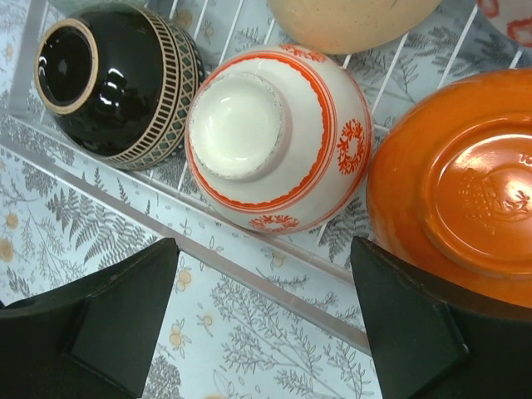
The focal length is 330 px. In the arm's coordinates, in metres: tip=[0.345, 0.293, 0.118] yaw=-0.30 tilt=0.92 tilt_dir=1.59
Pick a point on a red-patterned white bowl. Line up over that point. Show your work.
Red-patterned white bowl: at (279, 135)
Spot straight below the gripper: (288, 236)
Offset right in the image: about 0.008 m, after correcting for the viewing angle (in raw pixels, the point is left of the landing spot)
Offset up in the image: about 0.049 m
Image right, in the arm's axes = (cos(yaw), sin(yaw)) = (cos(-0.30), sin(-0.30)) = (0.955, -0.296)
Image up, in the arm's axes = (-sin(yaw), cos(yaw)) = (0.296, 0.955)
Move = offset right * image right + offset up * image up = 0.008 * (0.955, -0.296) + 0.049 * (0.296, 0.955) = (0.022, 0.044) m
Goal = tip + move = (0.345, 0.293) + (0.022, 0.044) = (0.367, 0.337) m
Distance to move = sqrt(0.022^2 + 0.044^2) = 0.049 m
Already lined up (within 0.02 m)? 0.049 >= 0.02, so no
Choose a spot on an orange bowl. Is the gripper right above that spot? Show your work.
Orange bowl: at (450, 183)
Spot straight below the gripper: (288, 236)
Offset right in the image: about 0.074 m
Offset up in the image: about 0.027 m
Image right, in the arm's axes = (cos(yaw), sin(yaw)) = (cos(-0.30), sin(-0.30)) = (0.955, -0.296)
Image up, in the arm's axes = (-sin(yaw), cos(yaw)) = (0.296, 0.955)
Move = offset right * image right + offset up * image up = 0.074 * (0.955, -0.296) + 0.027 * (0.296, 0.955) = (0.079, 0.004) m
Goal = tip + move = (0.345, 0.293) + (0.079, 0.004) = (0.424, 0.297) m
Distance to move = sqrt(0.079^2 + 0.004^2) = 0.079 m
Lined up (within 0.02 m)? 0.079 >= 0.02, so no
